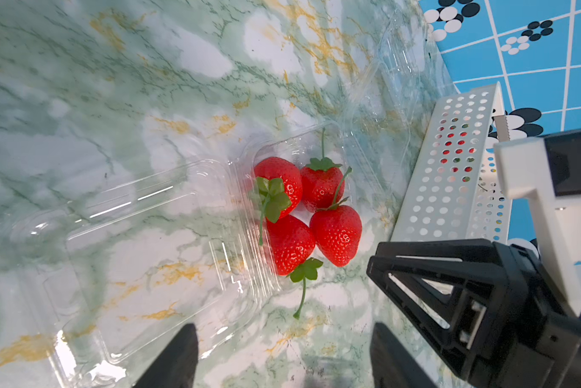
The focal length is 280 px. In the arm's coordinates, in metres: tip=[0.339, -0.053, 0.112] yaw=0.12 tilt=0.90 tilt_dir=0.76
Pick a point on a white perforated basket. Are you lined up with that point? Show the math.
White perforated basket: at (456, 204)
Spot straight below the gripper: (158, 274)
Gap right in the picture ≈ 0.315 m
Gap up in the picture ≈ 0.025 m
Picture right, in the arm's axes = (cos(yaw), sin(yaw)) = (cos(0.12), sin(0.12)) = (0.993, 0.120)
Picture up, in the arm's axes = (-sin(yaw), cos(yaw)) = (-0.120, 0.993)
Move = gap right × picture right + gap up × picture up = 0.315 × (0.993, 0.120) + 0.025 × (-0.120, 0.993) = (0.310, 0.063) m
Goal = tip + move = (0.339, -0.053) + (0.310, 0.063) = (0.649, 0.010) m
Distance to move = √(0.310² + 0.063²) = 0.316 m
Lined up (within 0.02 m)? 0.316 ≥ 0.02, so no
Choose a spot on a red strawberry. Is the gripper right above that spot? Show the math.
Red strawberry: at (272, 168)
Spot straight below the gripper: (158, 274)
Gap right in the picture ≈ 0.065 m
Gap up in the picture ≈ 0.059 m
Picture right, in the arm's axes = (cos(yaw), sin(yaw)) = (cos(0.12), sin(0.12)) = (0.993, 0.120)
Picture up, in the arm's axes = (-sin(yaw), cos(yaw)) = (-0.120, 0.993)
Move = gap right × picture right + gap up × picture up = 0.065 × (0.993, 0.120) + 0.059 × (-0.120, 0.993) = (0.057, 0.066) m
Goal = tip + move = (0.339, -0.053) + (0.057, 0.066) = (0.396, 0.013) m
Distance to move = √(0.057² + 0.066²) = 0.087 m
Lined up (within 0.02 m)? 0.087 ≥ 0.02, so no
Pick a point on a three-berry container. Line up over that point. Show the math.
Three-berry container: at (145, 257)
Spot straight below the gripper: (158, 274)
Gap right in the picture ≈ -0.008 m
Gap up in the picture ≈ 0.011 m
Picture right, in the arm's axes = (cos(yaw), sin(yaw)) = (cos(0.12), sin(0.12)) = (0.993, 0.120)
Picture up, in the arm's axes = (-sin(yaw), cos(yaw)) = (-0.120, 0.993)
Move = gap right × picture right + gap up × picture up = -0.008 × (0.993, 0.120) + 0.011 × (-0.120, 0.993) = (-0.009, 0.010) m
Goal = tip + move = (0.339, -0.053) + (-0.009, 0.010) = (0.330, -0.043) m
Distance to move = √((-0.009)² + 0.010²) = 0.013 m
Lined up before the move (within 0.02 m)? 0.013 < 0.02, so yes
